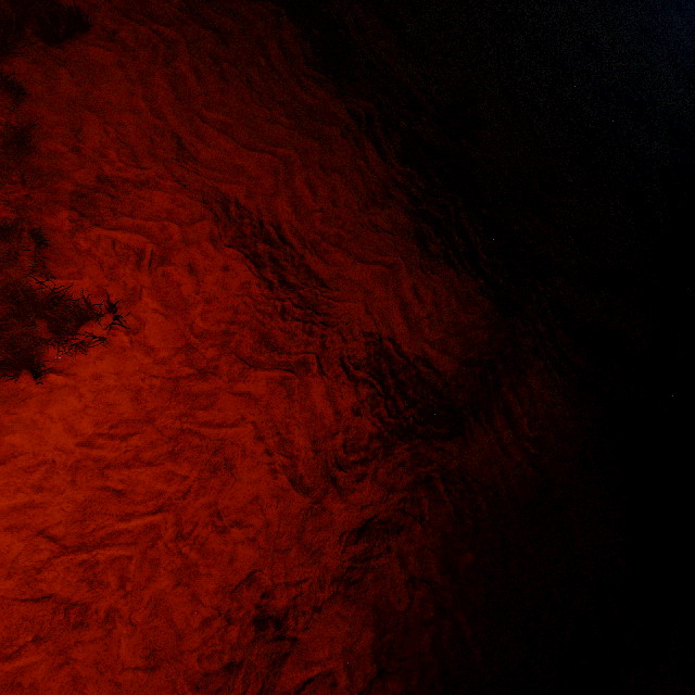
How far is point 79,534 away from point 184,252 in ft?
6.02

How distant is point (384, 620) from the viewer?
2355 mm

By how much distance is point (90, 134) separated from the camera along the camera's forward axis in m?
2.52

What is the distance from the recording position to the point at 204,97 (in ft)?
9.95

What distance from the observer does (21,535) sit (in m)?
1.76

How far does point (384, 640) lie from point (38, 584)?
6.66ft

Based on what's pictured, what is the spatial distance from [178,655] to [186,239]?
8.49ft

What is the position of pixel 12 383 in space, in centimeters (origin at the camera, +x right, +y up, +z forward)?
(-186, -20, 193)

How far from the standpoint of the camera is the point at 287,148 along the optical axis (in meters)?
3.24

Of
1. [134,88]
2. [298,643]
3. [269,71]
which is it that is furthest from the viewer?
[269,71]

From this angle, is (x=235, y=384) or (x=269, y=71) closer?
(x=235, y=384)

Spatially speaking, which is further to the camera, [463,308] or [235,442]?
[463,308]

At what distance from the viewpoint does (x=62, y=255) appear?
7.31 ft

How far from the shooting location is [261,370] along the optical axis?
2.50 metres

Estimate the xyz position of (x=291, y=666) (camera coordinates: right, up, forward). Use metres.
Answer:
(-0.33, -1.90, 2.07)

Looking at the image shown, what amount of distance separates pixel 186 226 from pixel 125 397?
1.33 meters

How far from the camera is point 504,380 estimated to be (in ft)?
11.4

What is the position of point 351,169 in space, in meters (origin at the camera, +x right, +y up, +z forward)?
(0.04, 1.80, 3.52)

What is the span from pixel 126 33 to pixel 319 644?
187 inches

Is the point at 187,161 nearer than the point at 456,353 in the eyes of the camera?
Yes

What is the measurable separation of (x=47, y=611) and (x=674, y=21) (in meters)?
21.2

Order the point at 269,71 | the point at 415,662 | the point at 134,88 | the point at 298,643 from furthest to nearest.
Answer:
the point at 269,71 > the point at 134,88 > the point at 415,662 > the point at 298,643

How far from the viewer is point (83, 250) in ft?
7.50
